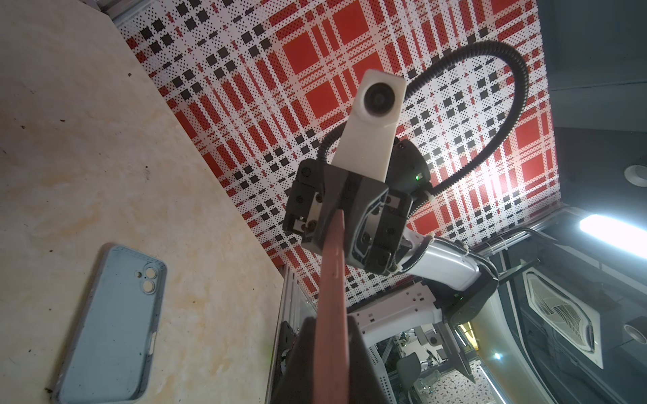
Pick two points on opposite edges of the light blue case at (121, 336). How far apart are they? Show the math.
Real span: about 7.8 cm
Edges: (80, 321), (153, 348)
Span in pixels = sqrt((153 - 80)^2 + (348 - 321)^2) = 78 px
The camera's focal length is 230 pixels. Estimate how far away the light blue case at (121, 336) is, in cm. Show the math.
Distance = focal length * real span / span in pixels = 230 * 7.8 / 78 = 23.0 cm
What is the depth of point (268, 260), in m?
0.64
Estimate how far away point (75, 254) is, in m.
0.24
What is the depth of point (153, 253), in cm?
32.2
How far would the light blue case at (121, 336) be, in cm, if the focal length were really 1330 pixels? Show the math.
Distance = focal length * real span / span in pixels = 1330 * 7.8 / 78 = 133.0 cm
